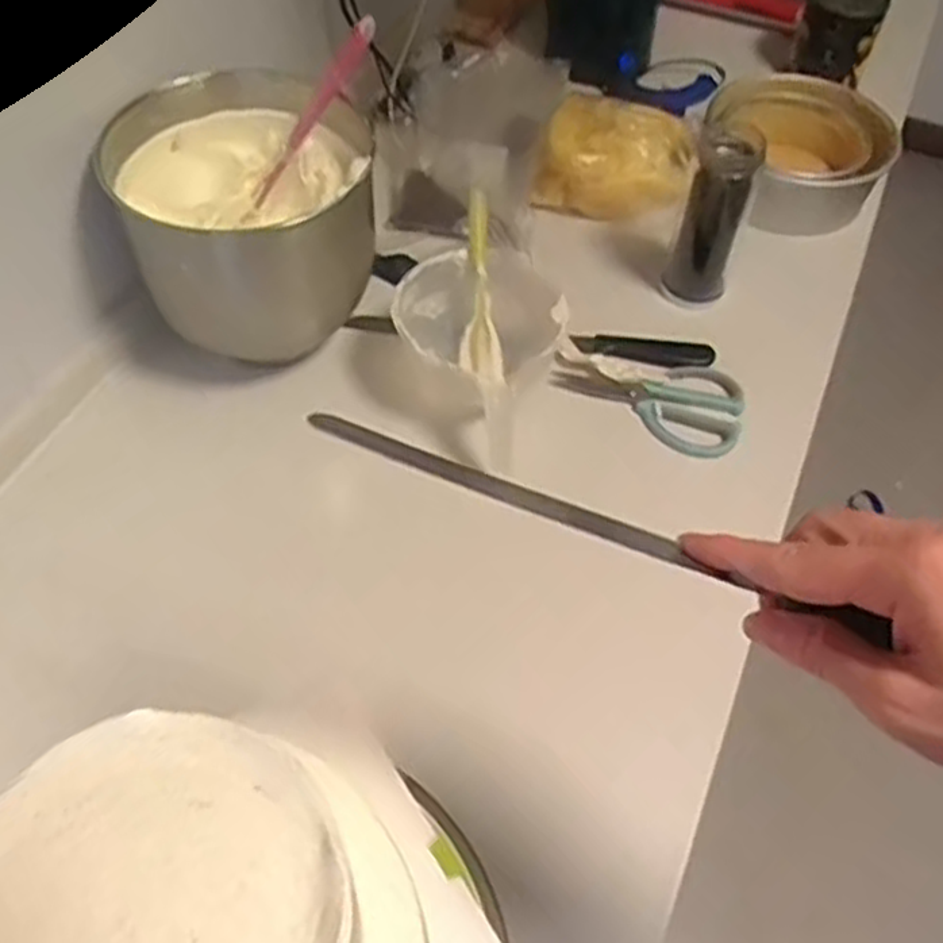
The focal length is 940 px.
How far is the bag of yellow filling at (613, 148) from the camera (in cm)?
107.3
